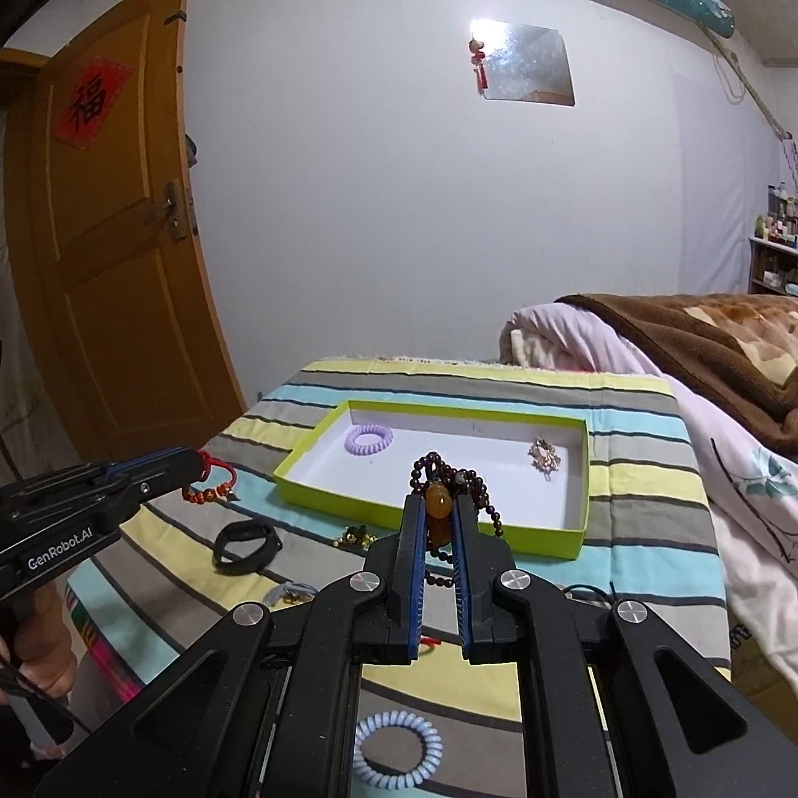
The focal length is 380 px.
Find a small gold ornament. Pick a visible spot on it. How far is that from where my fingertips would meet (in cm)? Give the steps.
Where the fingertips would meet: at (437, 516), depth ≈ 12.9 cm
Small gold ornament: at (545, 456), depth ≈ 36.5 cm
Forward = object depth - fingertip depth = 36.5 - 12.9 = 23.6 cm
Right of the fingertips ≈ 11.0 cm
Down from the fingertips ≈ 0.8 cm
Distance = sqrt(forward^2 + right^2 + down^2) = sqrt(23.6^2 + 11.0^2 + 0.8^2) = 26.0 cm
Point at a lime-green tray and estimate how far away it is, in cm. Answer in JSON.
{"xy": [309, 461], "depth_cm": 38.3}
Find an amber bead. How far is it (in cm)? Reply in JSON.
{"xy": [439, 504], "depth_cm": 11.7}
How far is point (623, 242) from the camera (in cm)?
140.8
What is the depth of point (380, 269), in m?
1.33
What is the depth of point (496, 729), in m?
0.16
